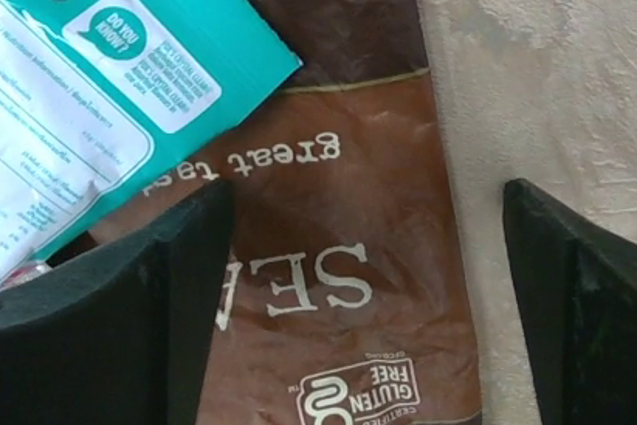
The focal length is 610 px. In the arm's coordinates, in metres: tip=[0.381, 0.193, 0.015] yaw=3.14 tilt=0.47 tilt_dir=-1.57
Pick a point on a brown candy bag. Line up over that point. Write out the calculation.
Brown candy bag: pixel (341, 374)
Going straight down, the gripper lands at: (366, 190)
Offset right in the image: about -0.007 m
Offset up in the image: about -0.049 m
Image right, in the arm's axes = (cos(yaw), sin(yaw)) = (cos(3.14), sin(3.14)) = (-1.000, 0.002)
Image up, in the arm's axes = (-sin(yaw), cos(yaw)) = (-0.002, -1.000)
Move = offset right * image right + offset up * image up = -0.007 * (-1.000, 0.002) + (-0.049) * (-0.002, -1.000) = (0.007, 0.049) m
Goal = tip + move = (0.381, 0.193) + (0.007, 0.049) = (0.388, 0.242) m
Distance to move = sqrt(0.007^2 + 0.049^2) = 0.049 m
Lined up before moving (within 0.02 m)? 0.049 >= 0.02, so no
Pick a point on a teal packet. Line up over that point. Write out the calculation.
Teal packet: pixel (56, 48)
Going straight down, the gripper lands at: (366, 190)
Offset right in the image: about -0.057 m
Offset up in the image: about 0.043 m
Image right, in the arm's axes = (cos(yaw), sin(yaw)) = (cos(3.14), sin(3.14)) = (-1.000, 0.002)
Image up, in the arm's axes = (-sin(yaw), cos(yaw)) = (-0.002, -1.000)
Move = offset right * image right + offset up * image up = -0.057 * (-1.000, 0.002) + 0.043 * (-0.002, -1.000) = (0.057, -0.043) m
Goal = tip + move = (0.381, 0.193) + (0.057, -0.043) = (0.438, 0.150) m
Distance to move = sqrt(0.057^2 + (-0.043)^2) = 0.071 m
Lined up before moving (within 0.02 m)? 0.071 >= 0.02, so no
